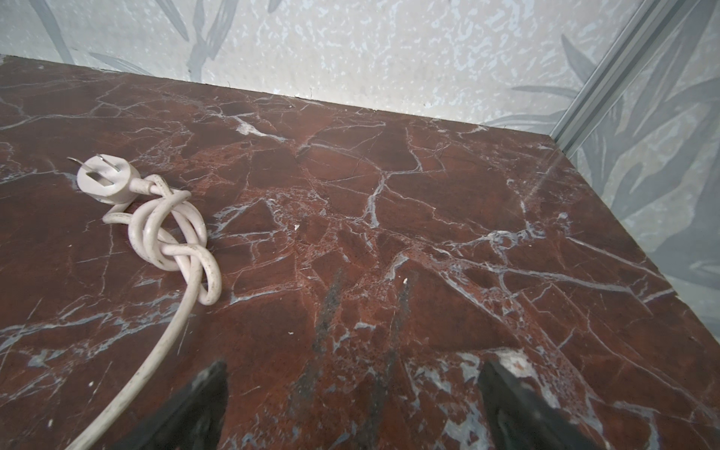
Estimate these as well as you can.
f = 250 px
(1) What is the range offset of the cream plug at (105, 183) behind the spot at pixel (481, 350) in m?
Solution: 0.027 m
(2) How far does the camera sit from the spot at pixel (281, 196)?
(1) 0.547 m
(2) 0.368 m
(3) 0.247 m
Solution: 3
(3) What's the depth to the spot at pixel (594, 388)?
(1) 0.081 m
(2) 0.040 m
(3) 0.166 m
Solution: 3
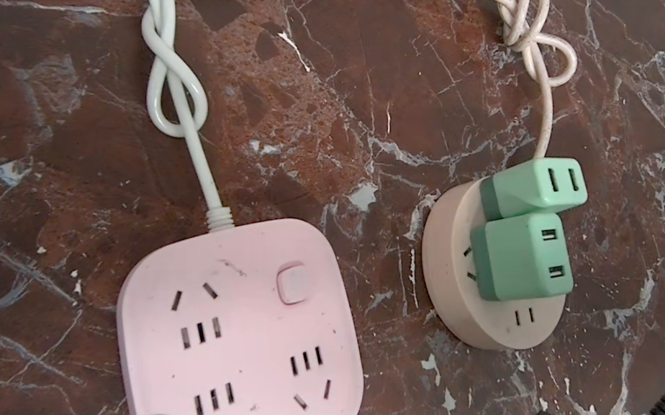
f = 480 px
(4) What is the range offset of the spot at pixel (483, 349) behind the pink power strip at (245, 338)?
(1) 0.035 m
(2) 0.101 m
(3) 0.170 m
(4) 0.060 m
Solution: 2
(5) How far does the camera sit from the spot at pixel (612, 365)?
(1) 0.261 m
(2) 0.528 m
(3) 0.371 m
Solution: 3
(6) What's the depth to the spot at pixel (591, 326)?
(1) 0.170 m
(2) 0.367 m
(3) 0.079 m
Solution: 2
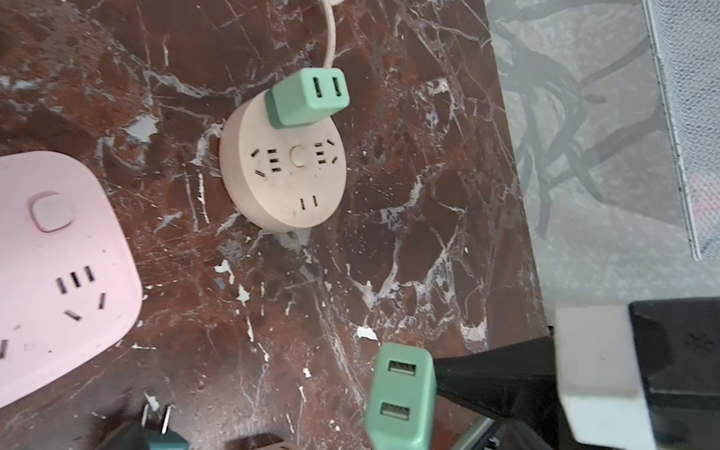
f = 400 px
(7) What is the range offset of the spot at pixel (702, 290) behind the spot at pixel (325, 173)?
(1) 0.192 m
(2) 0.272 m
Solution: 2
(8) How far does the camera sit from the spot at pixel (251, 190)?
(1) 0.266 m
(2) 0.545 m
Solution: 1
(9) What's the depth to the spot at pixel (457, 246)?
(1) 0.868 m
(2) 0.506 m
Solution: 2
